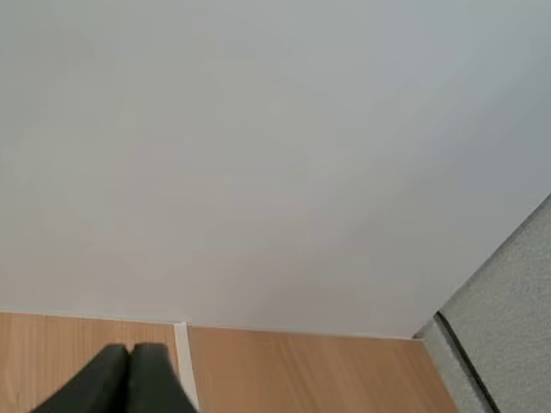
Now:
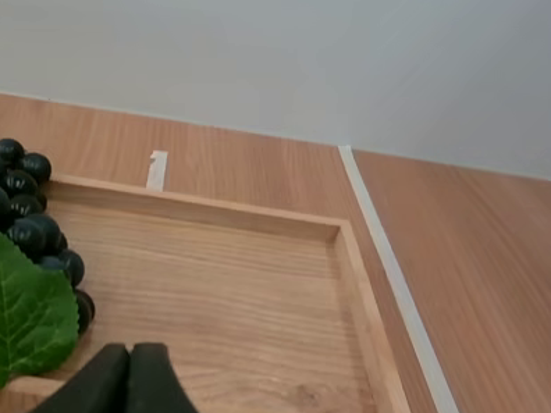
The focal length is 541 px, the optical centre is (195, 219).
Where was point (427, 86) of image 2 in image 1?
[260, 279]
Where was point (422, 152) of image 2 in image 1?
[255, 323]
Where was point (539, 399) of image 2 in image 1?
out of view
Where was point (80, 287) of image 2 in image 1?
out of view
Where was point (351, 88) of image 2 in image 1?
[185, 282]
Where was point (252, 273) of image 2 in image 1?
out of view
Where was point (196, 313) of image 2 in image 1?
out of view
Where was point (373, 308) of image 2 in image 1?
out of view
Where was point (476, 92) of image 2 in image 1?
[305, 282]
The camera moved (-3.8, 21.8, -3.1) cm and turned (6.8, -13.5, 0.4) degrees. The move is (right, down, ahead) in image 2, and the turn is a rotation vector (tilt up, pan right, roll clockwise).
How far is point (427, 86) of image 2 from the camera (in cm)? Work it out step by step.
Match in image 1: (260, 279)
Lens distortion: small
With the camera's turn undone = (260, 279) rotated by (-6.8, 13.5, -0.4) degrees = (399, 350)
Disparity in y = 350 − 86 = 264 px
Pixels from centre = 350 − 219 = 131 px
Depth = (focal length × move down − pixels from centre × move ahead) / disparity = (541 × 21.8 − 131 × (-3.1)) / 264 = (11793.8 − (-406.1)) / 264 = 12199.9 / 264 = 46.2 cm
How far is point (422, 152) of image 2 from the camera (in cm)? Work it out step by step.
Match in image 1: (255, 323)
Lens distortion: small
With the camera's turn undone = (255, 323) rotated by (-6.8, 13.5, -0.4) degrees = (395, 399)
Disparity in y = 399 − 152 = 247 px
Pixels from centre = 399 − 219 = 180 px
Depth = (focal length × move down − pixels from centre × move ahead) / disparity = (541 × 21.8 − 180 × (-3.1)) / 247 = (11793.8 − (-558)) / 247 = 12351.8 / 247 = 50.0 cm
